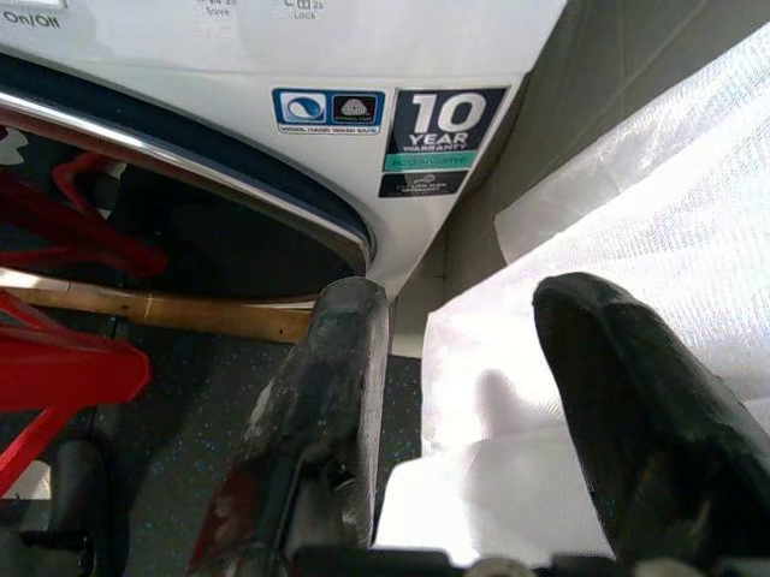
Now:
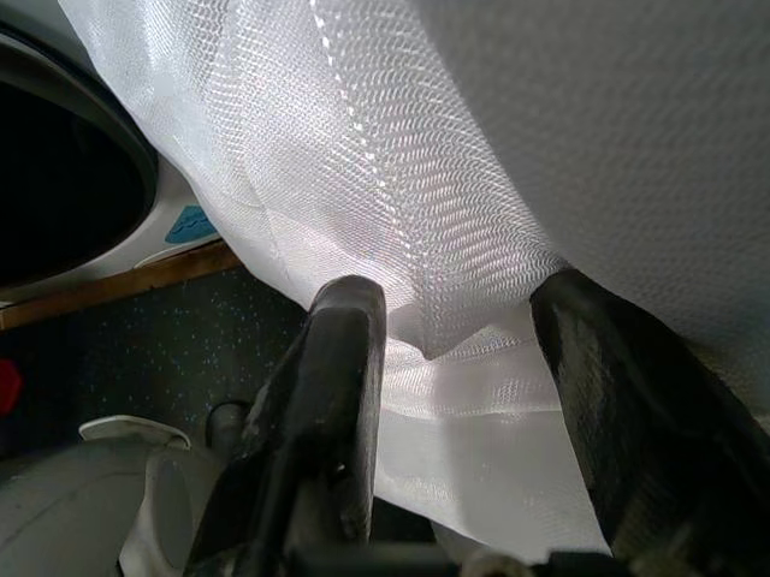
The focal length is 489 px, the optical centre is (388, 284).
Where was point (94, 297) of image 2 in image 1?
[230, 322]
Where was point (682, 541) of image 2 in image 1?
on the gripper
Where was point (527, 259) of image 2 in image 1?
out of view
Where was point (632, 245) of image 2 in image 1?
out of view
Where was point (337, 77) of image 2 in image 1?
out of view
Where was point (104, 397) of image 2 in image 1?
[208, 422]
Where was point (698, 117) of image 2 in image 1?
out of view
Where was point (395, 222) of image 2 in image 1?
out of view
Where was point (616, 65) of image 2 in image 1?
out of view
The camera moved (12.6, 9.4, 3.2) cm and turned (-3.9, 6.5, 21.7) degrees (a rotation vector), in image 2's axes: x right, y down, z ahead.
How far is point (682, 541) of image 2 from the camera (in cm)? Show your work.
In image 1: it moves with the camera, so can't triangulate
Depth by eye ≈ 6.2 cm
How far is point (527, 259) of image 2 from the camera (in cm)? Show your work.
In image 1: out of view, so can't triangulate
Depth by eye ≈ 8.3 cm
